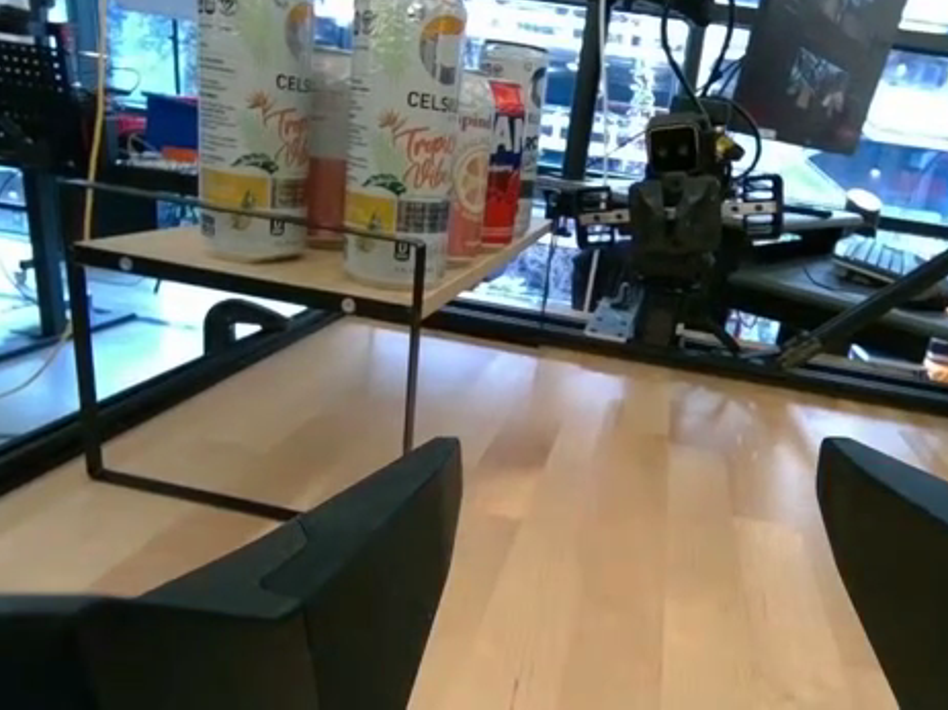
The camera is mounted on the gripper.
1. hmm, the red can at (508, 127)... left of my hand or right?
Left.
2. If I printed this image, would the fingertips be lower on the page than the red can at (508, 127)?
Yes.
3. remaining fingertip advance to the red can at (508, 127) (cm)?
40.0 cm.
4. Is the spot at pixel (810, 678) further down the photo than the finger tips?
Yes.
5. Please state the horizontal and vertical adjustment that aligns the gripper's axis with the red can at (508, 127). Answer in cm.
Left: 5.9 cm; up: 4.2 cm.
